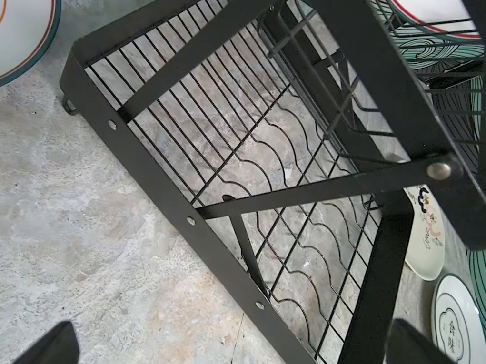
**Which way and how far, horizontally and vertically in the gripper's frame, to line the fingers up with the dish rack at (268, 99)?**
5.5 centimeters to the right and 5.3 centimeters down

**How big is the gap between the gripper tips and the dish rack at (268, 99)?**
37.1 centimeters

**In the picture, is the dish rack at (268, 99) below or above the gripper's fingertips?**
above

